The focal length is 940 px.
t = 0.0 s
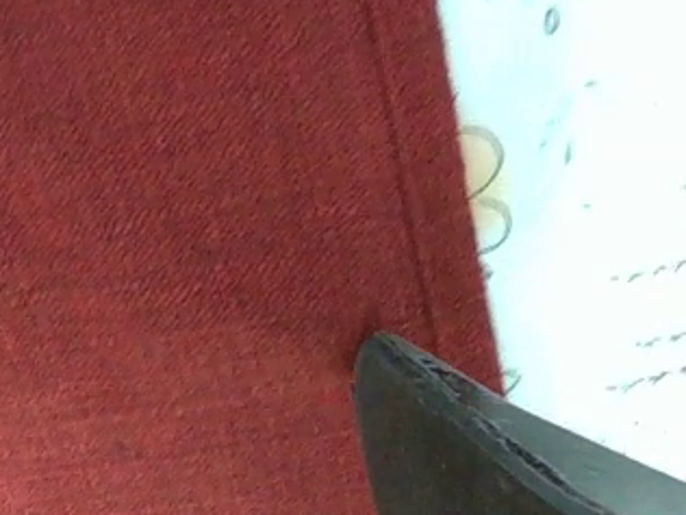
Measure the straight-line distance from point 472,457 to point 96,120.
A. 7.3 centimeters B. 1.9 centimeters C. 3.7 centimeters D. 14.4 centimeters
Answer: A
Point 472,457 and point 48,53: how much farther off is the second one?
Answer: 2.8 centimeters
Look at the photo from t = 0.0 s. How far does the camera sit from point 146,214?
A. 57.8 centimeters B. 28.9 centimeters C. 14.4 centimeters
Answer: C
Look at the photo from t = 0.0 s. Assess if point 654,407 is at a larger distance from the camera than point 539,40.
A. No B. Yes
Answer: B
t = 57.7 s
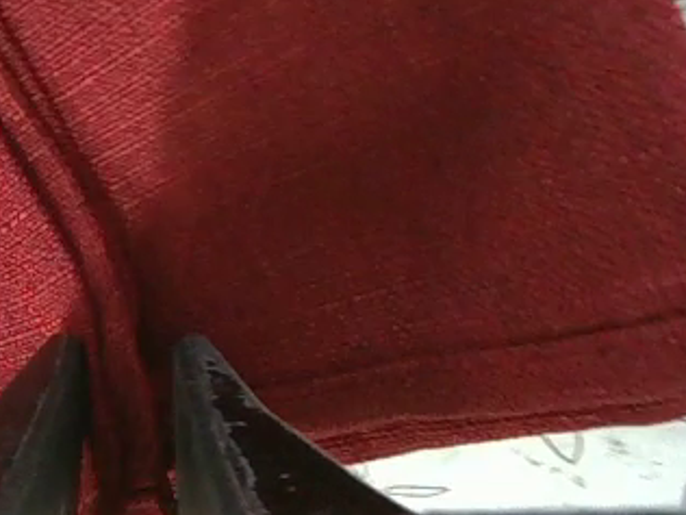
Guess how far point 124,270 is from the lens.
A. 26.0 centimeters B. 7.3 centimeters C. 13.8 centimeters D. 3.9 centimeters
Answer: C
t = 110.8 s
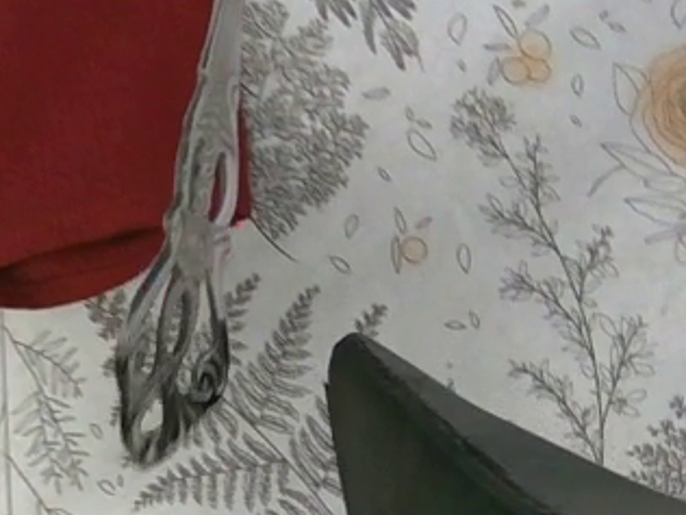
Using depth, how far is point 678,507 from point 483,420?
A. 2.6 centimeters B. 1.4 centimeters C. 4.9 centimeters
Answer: A
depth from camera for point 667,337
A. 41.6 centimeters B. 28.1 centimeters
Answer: B
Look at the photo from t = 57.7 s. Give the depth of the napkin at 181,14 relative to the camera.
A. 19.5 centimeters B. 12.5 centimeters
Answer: B
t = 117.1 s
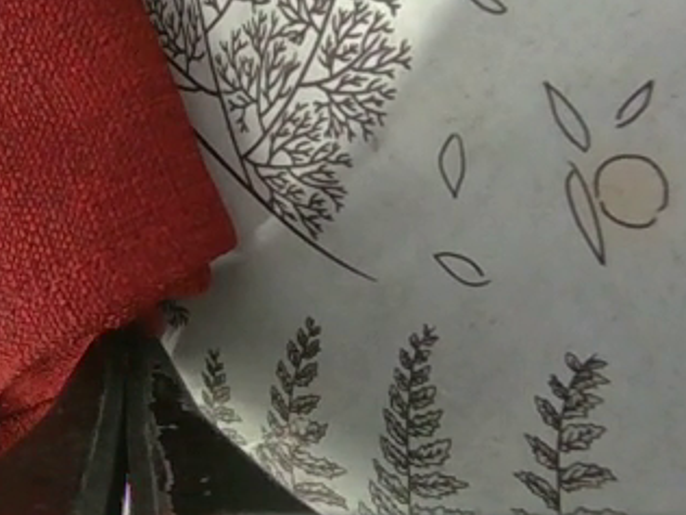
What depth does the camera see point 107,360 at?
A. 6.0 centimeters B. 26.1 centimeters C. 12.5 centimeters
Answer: C
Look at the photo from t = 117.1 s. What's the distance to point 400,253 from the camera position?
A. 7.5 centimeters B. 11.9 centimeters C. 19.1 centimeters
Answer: B
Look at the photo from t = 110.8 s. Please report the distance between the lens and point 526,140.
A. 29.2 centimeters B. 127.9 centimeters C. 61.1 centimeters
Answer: A
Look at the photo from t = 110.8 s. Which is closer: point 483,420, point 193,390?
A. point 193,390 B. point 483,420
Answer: B
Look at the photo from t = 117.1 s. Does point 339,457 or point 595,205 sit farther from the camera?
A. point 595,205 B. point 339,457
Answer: B
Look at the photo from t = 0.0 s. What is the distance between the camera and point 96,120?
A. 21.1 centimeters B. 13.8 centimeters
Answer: B
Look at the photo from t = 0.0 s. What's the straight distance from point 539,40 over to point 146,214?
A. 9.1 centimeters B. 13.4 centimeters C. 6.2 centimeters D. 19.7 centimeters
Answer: C
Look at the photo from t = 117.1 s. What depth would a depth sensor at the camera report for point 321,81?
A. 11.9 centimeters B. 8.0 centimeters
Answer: A
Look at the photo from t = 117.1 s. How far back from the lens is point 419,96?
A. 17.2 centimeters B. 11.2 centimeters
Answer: B
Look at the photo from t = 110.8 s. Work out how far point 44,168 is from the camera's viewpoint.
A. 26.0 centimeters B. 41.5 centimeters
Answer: A
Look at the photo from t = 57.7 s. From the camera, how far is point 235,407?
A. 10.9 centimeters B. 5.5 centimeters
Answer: A
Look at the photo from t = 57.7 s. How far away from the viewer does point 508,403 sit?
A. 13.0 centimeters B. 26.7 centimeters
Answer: A
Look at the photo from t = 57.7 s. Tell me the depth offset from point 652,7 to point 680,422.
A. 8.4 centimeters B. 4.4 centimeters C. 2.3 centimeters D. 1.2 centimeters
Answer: C
